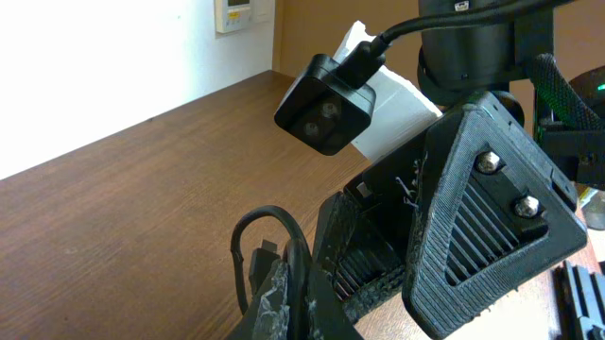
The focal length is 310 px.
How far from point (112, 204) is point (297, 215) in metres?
0.264

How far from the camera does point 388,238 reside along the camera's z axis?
0.578 feet

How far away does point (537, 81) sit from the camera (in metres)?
0.169

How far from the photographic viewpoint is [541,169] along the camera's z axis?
0.378 ft

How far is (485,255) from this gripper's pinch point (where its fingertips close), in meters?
0.063

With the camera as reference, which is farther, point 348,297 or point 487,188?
point 348,297

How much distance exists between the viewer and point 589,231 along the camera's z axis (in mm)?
514

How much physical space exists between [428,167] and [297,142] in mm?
518

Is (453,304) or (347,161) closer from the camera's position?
(453,304)

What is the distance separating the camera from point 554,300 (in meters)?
0.393

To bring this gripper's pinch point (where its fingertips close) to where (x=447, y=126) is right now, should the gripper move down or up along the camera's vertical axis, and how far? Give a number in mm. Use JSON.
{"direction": "up", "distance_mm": 51}

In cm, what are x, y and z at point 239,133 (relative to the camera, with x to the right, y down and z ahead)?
(-12.9, -7.5, 62.3)

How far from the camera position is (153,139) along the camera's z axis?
57.1cm

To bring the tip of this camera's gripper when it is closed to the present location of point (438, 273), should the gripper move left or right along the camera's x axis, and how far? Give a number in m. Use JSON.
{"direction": "right", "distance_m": 0.040}

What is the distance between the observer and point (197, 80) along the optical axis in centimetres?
70.1

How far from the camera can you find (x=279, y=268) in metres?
0.087

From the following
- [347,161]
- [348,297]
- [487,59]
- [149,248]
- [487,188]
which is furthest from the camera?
[347,161]

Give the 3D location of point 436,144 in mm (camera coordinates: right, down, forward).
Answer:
(50, -10, 116)

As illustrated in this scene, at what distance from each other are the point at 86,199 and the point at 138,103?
0.235 metres

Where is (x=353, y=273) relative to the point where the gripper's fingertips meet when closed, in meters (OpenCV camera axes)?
(0.027, 0.020, 0.064)

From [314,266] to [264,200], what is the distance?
39.2 cm

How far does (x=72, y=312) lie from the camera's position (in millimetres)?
310

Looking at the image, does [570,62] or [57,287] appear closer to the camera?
[57,287]

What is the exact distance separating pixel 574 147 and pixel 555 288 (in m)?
0.360

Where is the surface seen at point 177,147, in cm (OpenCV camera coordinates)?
(-22.9, -4.1, 55.8)

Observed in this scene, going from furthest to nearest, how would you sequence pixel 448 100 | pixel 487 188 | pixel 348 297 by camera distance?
pixel 448 100 > pixel 348 297 > pixel 487 188
